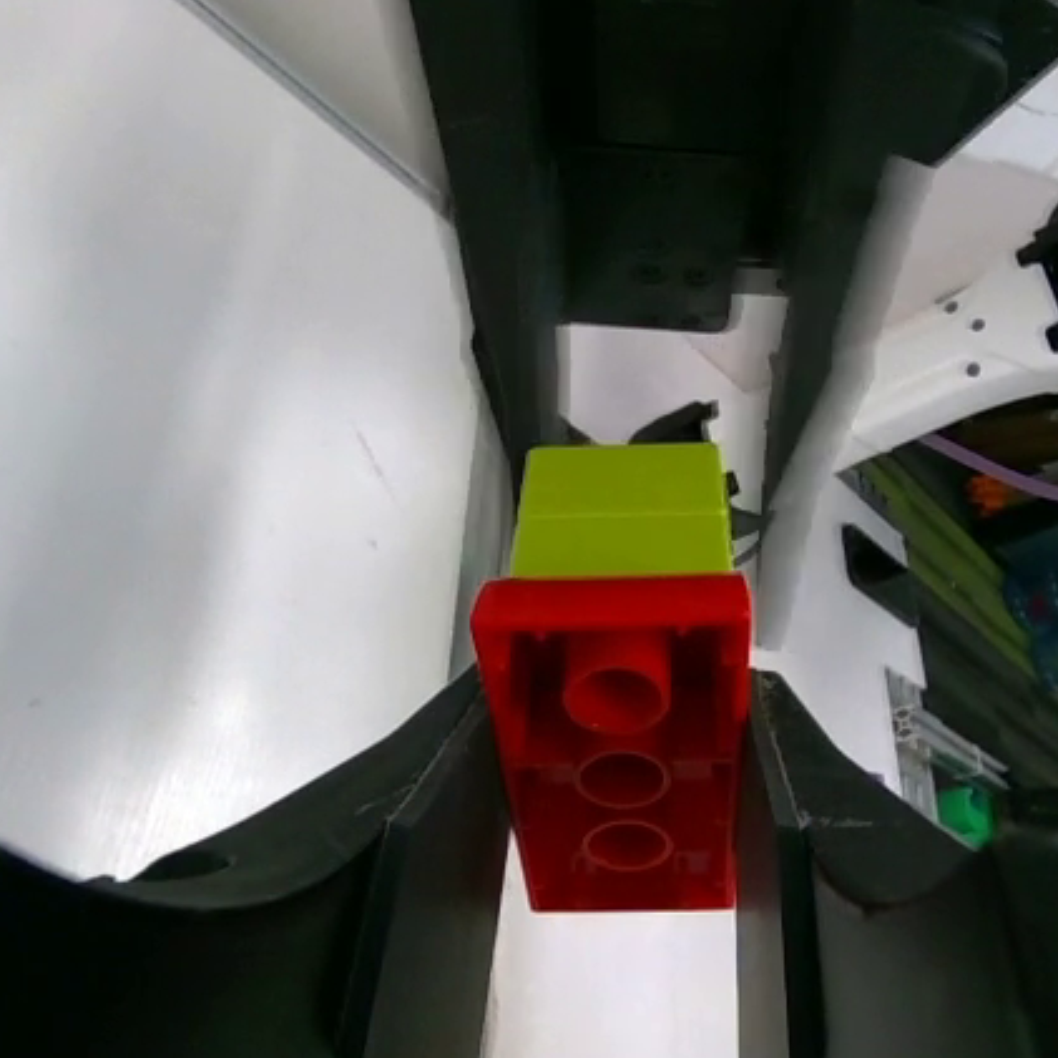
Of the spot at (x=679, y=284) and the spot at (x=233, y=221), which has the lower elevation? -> the spot at (x=233, y=221)
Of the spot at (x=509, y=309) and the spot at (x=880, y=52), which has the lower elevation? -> the spot at (x=509, y=309)
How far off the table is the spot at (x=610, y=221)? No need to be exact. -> 31 centimeters
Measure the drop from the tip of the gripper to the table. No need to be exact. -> 31 centimeters
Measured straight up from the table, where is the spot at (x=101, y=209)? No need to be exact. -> 0 centimeters
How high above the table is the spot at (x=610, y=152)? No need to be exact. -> 33 centimeters
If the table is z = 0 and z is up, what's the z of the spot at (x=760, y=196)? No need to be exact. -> 34 centimeters
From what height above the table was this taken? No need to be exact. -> 41 centimeters
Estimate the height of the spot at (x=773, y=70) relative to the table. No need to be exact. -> 36 centimeters
